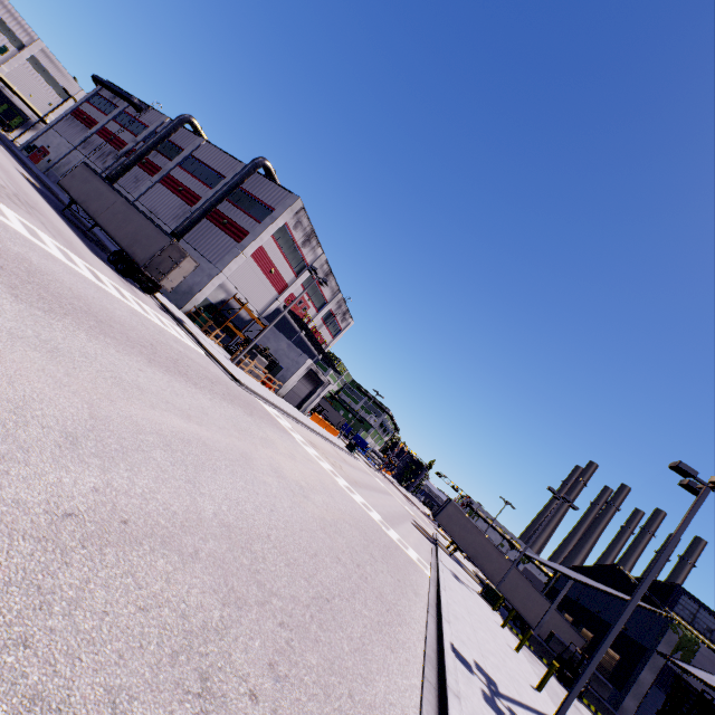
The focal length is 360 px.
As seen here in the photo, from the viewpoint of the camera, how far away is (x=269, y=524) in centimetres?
775

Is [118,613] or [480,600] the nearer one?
[118,613]

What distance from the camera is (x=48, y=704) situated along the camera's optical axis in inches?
93.2

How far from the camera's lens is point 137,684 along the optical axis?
9.53 feet

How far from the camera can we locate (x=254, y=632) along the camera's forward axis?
4488mm

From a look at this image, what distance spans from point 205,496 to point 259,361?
2462 cm

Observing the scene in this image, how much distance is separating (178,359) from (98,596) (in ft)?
42.0

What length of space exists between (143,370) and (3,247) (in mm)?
4780

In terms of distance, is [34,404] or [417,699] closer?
[34,404]

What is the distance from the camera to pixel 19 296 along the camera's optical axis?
299 inches

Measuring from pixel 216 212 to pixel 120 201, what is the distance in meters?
10.0

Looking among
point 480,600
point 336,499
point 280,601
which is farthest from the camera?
point 480,600

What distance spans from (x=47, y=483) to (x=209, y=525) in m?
2.51

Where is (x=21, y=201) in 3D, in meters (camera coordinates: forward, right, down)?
(17.36, -16.30, -7.57)

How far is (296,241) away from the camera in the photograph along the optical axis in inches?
1439

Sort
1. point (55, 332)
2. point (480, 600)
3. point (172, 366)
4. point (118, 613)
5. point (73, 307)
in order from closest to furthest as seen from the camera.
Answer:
point (118, 613) → point (55, 332) → point (73, 307) → point (172, 366) → point (480, 600)

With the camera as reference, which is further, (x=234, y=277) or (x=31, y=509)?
(x=234, y=277)

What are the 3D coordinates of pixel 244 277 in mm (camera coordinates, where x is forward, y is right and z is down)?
(34250, -10864, -7653)

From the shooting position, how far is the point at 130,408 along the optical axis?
23.6 ft

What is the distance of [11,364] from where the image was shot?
17.3 ft

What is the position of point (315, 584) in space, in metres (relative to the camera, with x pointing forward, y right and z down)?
(7.01, -0.82, 4.46)

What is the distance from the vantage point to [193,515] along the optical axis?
224 inches

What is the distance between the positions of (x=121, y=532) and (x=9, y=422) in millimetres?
1876
